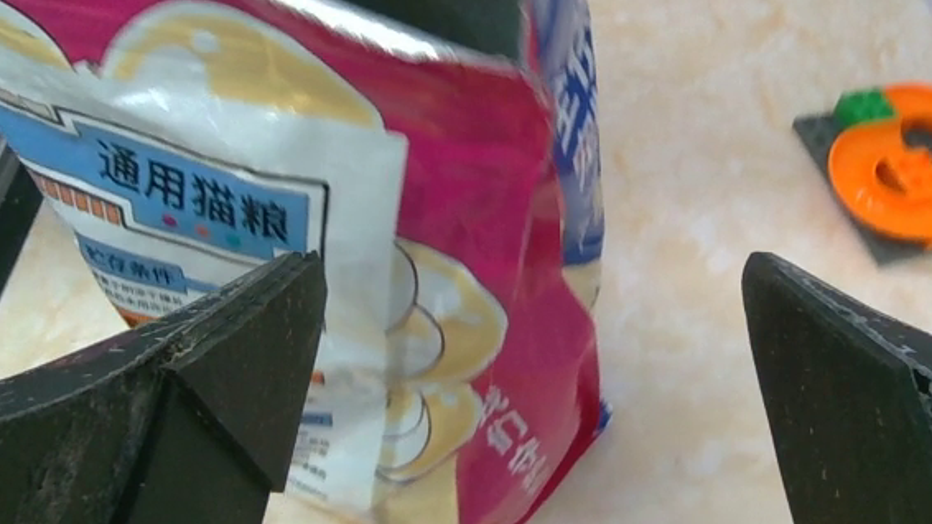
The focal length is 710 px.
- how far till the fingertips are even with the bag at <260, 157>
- 0.021 metres
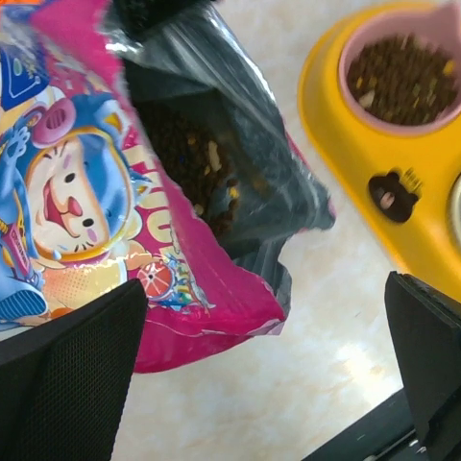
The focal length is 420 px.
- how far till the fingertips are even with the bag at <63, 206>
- 0.077 metres
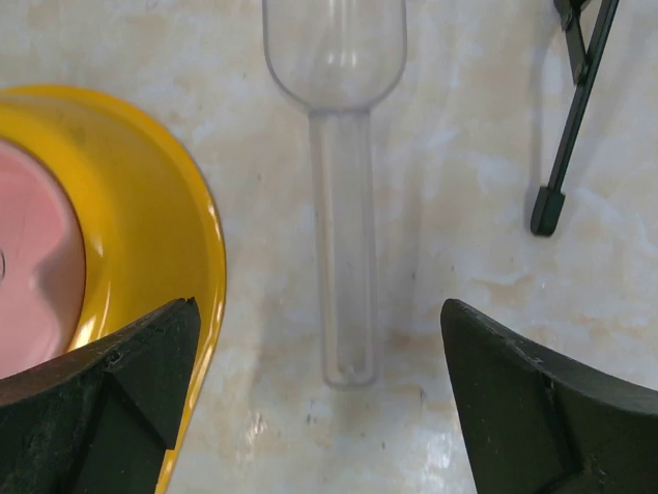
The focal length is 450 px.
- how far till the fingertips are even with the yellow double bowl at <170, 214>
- 0.062 metres
